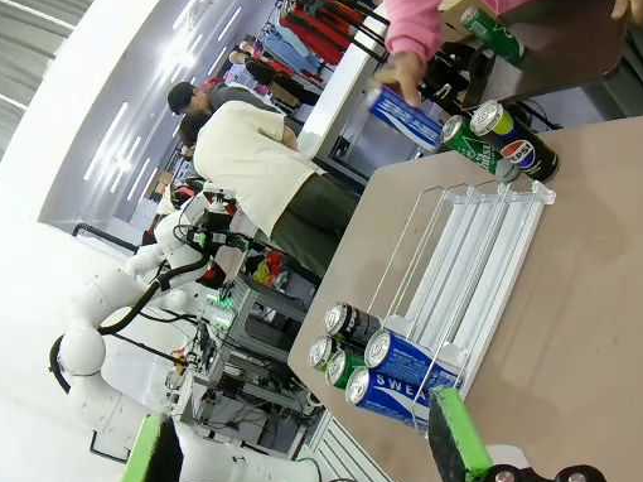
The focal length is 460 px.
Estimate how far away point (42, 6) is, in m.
3.605
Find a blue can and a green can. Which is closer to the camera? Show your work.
Blue can: pixel (380, 394), depth ≈ 55.4 cm
Green can: pixel (458, 136), depth ≈ 64.0 cm
Compare the depths: 55.4 < 64.0
Answer: blue can
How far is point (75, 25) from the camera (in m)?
3.789
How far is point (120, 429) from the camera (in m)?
0.899
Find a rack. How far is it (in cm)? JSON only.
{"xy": [473, 246], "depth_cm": 70.2}
